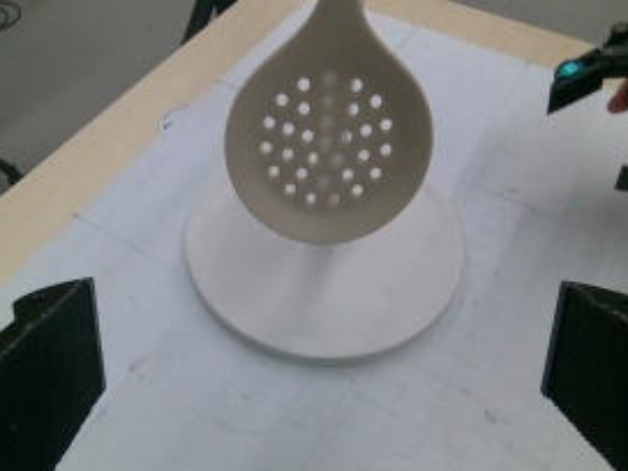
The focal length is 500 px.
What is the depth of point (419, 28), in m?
0.547
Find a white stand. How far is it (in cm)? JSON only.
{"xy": [329, 305], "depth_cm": 34.6}
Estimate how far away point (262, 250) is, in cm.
37.2
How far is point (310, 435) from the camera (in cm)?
30.9
